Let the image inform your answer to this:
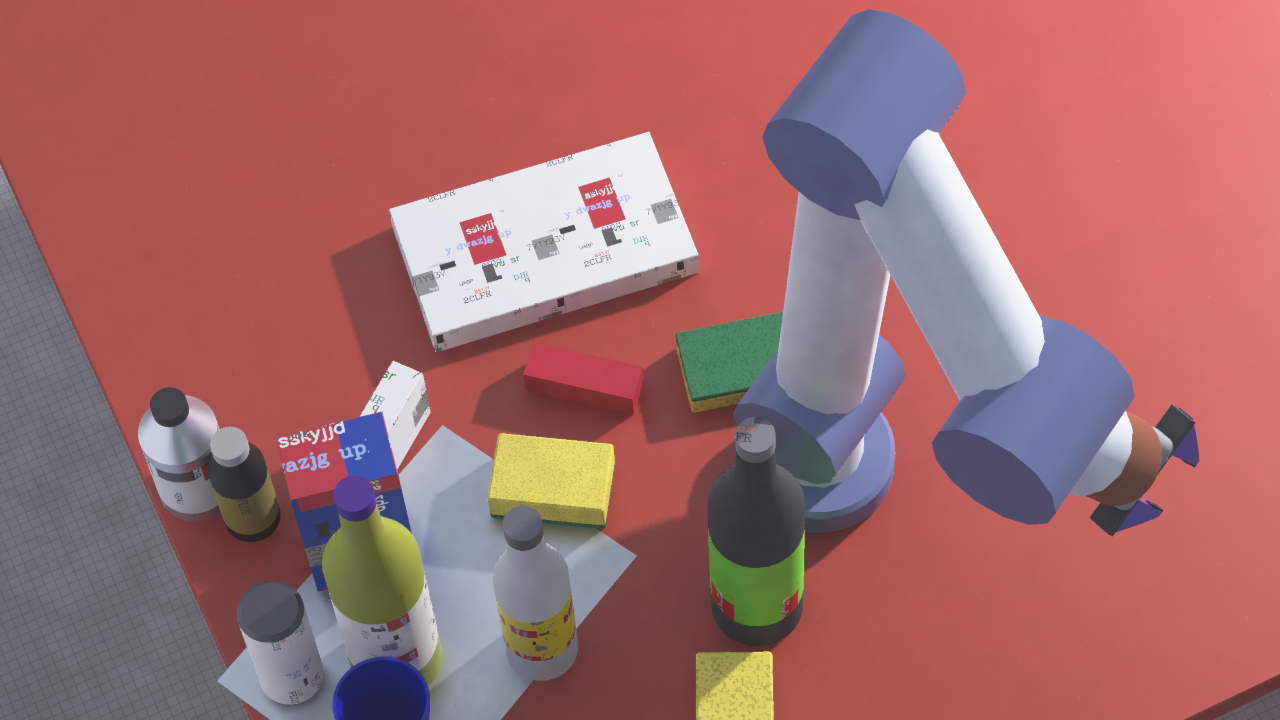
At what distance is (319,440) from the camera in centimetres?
249.9

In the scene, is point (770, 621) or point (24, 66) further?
point (24, 66)

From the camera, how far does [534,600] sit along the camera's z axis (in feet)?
8.031

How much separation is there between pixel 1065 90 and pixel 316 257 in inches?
27.17

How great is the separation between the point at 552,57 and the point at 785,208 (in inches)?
10.56

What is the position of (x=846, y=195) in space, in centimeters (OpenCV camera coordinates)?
(14.1, -11.3, 215.1)

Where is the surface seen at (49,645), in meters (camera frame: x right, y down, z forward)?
(-0.663, 0.321, 3.530)

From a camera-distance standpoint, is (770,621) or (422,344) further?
(422,344)

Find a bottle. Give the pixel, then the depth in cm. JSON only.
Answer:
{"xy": [180, 453], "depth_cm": 256.3}

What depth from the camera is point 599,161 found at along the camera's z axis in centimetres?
278.3

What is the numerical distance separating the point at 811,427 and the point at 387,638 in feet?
1.225

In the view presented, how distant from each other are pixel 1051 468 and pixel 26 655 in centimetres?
173.2

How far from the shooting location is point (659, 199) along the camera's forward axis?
2.761 m

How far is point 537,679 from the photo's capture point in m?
2.574

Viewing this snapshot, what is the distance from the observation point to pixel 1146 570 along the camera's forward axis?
2604 mm

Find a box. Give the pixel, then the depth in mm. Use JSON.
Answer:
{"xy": [543, 241], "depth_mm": 2744}

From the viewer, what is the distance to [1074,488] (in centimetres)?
218.9

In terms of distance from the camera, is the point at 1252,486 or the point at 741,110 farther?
the point at 741,110

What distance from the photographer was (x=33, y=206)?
2819mm
